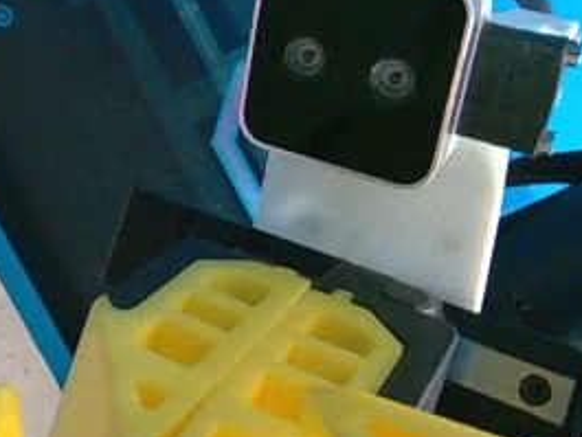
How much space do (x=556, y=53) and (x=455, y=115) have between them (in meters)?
0.021

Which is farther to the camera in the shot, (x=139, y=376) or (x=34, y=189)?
(x=34, y=189)

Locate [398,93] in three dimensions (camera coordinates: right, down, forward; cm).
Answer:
(2.1, -2.5, 17.2)

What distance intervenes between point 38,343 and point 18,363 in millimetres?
51

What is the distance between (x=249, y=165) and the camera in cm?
71.4

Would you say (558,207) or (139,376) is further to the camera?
(558,207)

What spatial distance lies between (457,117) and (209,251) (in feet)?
0.182

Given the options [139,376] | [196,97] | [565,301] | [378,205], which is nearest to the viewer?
[139,376]

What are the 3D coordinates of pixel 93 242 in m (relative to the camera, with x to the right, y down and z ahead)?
(-0.174, 0.022, 0.744)

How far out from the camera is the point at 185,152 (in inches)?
28.14

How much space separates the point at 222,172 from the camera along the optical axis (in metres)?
0.718

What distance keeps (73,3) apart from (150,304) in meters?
0.600

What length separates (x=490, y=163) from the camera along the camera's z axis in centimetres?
18.4

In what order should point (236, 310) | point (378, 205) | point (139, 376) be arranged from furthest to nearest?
1. point (378, 205)
2. point (236, 310)
3. point (139, 376)

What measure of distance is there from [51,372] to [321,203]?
0.588 m

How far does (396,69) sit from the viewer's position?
170mm

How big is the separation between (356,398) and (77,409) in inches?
2.01

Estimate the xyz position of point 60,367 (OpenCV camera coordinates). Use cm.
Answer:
(-20.1, 13.0, 74.1)

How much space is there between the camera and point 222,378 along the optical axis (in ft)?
0.411

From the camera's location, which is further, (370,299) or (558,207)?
(558,207)

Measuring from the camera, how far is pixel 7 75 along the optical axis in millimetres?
707

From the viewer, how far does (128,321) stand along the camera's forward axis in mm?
133

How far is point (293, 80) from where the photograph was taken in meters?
0.178
